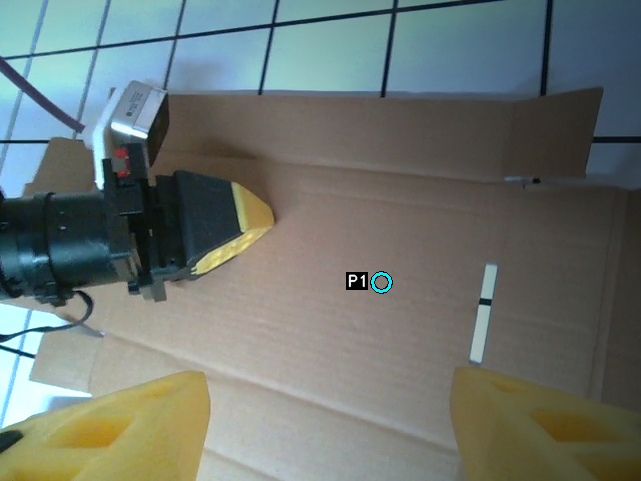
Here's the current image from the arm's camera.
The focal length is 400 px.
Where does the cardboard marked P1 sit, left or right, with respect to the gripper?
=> right
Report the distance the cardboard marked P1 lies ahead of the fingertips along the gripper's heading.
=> 0.147 meters
